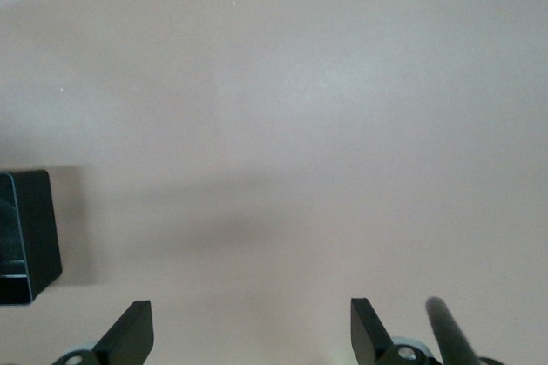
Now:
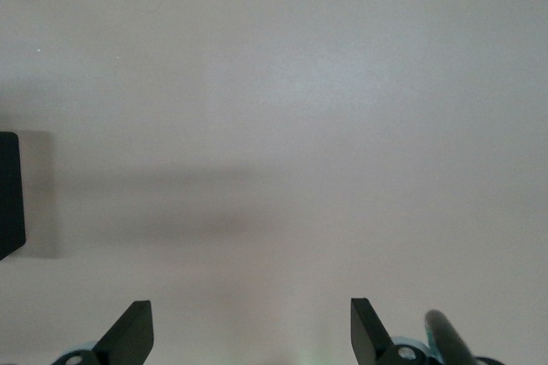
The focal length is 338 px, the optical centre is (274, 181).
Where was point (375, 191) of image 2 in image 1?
[393, 191]
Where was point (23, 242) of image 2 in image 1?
[60, 272]
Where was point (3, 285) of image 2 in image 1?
[45, 314]
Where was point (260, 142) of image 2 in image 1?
[276, 155]
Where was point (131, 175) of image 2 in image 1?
[156, 199]
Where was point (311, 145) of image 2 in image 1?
[326, 153]
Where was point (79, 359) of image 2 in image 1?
on the gripper
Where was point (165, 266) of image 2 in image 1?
[197, 283]
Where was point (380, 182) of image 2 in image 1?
[397, 182]
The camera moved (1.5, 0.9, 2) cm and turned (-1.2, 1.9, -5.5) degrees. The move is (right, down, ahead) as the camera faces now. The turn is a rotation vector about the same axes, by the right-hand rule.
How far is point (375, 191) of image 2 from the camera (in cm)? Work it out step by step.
In image 1: (393, 191)
Lens distortion: small
Corrected for the turn = (393, 191) rotated by (1.2, -1.9, 5.5) degrees = (379, 195)
Parallax in x = 379 - 375 = 4 px, too small to triangulate
Depth ~ 64.3 cm
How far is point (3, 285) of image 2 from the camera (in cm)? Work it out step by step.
In image 1: (45, 314)
Lens distortion: small
Corrected for the turn = (45, 314) rotated by (1.2, -1.9, 5.5) degrees = (18, 286)
Parallax in x = 18 - 3 = 15 px
Pixels from centre = 18 - 274 = -256 px
Depth = (focal length * move right - pixels from centre * move ahead) / parallax = (338 * 1.5 - (-256) * 2) / 15 = (507 - (-512)) / 15 = 1019 / 15 = 67.9 cm
